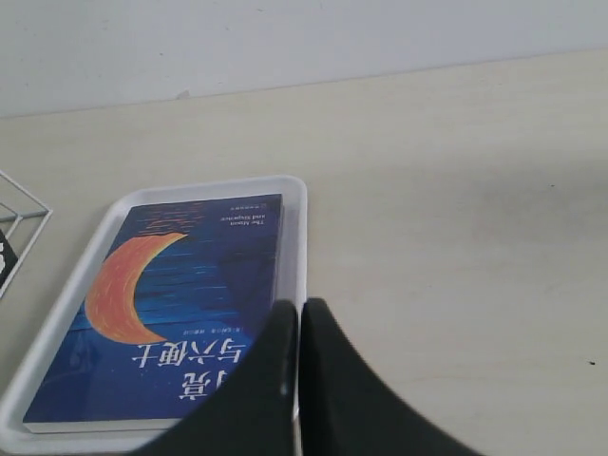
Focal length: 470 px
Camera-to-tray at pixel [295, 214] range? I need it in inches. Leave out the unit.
16.7
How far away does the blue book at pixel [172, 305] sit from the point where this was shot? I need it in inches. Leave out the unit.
13.5
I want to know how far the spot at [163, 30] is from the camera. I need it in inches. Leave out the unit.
24.7
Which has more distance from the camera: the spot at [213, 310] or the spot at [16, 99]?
spot at [16, 99]
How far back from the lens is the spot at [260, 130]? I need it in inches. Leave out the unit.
22.6
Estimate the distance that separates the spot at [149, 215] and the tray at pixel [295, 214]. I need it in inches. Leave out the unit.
5.4
